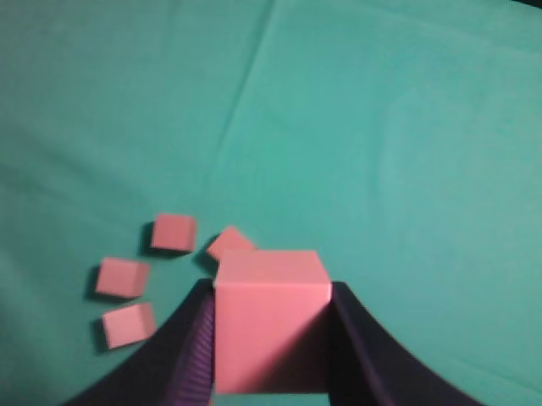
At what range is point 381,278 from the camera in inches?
14.77

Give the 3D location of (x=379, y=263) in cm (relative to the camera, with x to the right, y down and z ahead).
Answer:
(9.7, 6.9, 37.8)

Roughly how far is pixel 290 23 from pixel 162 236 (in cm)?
25.9

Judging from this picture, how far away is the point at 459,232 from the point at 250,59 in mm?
266

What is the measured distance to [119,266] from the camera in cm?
35.9

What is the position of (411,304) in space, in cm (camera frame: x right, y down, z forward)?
(12.2, 10.4, 36.9)

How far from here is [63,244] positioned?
1.297ft

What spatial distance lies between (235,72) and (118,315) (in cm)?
25.8

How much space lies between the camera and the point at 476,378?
0.353 metres

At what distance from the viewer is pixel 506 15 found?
0.434 meters

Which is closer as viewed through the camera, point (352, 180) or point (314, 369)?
point (314, 369)

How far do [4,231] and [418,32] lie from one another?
459mm

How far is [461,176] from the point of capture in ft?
1.302

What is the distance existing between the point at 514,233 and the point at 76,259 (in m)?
0.402

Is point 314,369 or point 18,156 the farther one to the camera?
point 18,156

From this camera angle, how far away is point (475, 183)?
394 millimetres

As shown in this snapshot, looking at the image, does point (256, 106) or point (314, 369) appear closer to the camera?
point (314, 369)

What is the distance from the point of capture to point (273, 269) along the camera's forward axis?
117 millimetres

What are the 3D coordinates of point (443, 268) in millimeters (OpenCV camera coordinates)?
(152, 72, 374)

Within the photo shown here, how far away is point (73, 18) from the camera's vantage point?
0.459 metres

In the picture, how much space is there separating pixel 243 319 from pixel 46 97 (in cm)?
42.5
